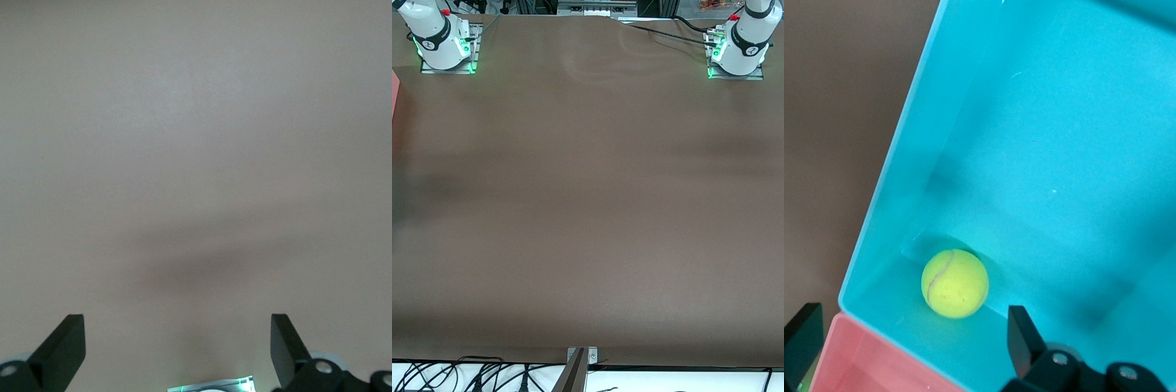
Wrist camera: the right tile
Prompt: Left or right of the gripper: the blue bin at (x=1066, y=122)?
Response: right

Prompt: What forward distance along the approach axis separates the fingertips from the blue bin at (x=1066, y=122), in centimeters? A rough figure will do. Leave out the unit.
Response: 10

